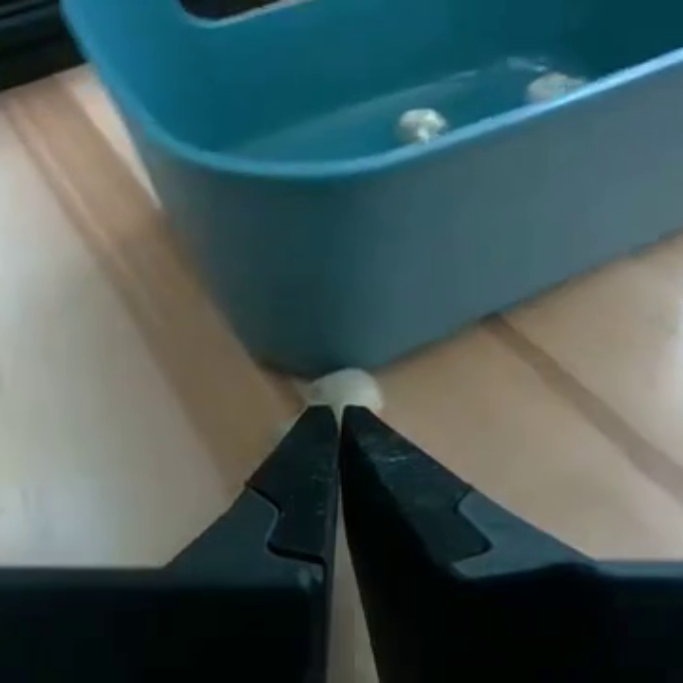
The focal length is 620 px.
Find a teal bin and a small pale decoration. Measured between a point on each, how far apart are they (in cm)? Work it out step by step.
Teal bin: pixel (448, 209), depth ≈ 9.3 cm
Small pale decoration: pixel (348, 387), depth ≈ 12.4 cm
Difference across the image ≈ 3.2 cm
Depth difference = 12.4 − 9.3 = 3.1 cm
Straight-line distance = √(difference across the image² + depth difference²) = √(3.2² + 3.1²) = 4.5 cm
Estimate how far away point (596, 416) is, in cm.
12.1
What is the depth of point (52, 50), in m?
0.23
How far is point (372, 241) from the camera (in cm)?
9.3
